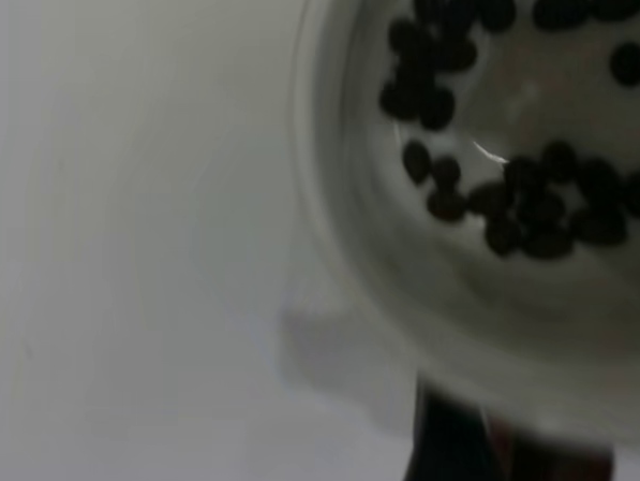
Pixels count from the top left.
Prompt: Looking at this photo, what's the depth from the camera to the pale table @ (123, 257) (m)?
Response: 0.216

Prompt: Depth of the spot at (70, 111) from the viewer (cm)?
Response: 20.9

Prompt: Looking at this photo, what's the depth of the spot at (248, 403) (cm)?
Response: 21.8

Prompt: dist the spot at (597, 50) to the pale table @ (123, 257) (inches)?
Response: 6.0

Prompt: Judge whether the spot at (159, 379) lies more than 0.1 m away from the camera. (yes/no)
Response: yes

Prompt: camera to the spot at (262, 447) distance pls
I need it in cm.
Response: 22.1

